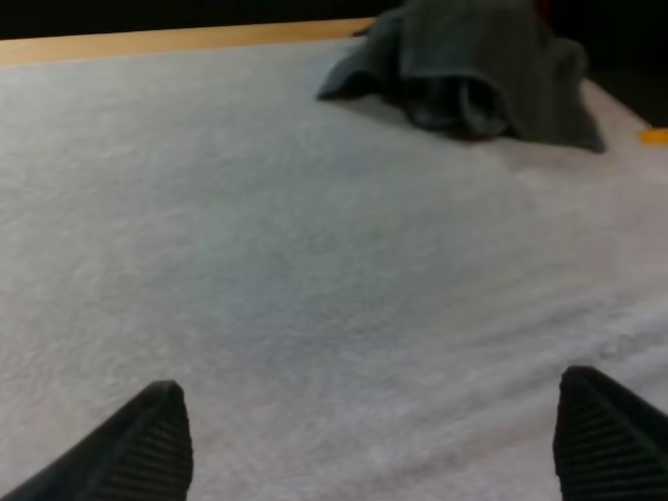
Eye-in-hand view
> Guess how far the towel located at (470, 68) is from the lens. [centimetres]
roughly 60.6 centimetres
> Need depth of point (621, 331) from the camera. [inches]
roughly 19.2 inches
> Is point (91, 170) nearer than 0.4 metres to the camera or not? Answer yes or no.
no
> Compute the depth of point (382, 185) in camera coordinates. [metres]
roughly 0.578 metres
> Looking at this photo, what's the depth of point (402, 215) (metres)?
roughly 0.550 metres
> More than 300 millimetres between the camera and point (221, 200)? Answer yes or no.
yes
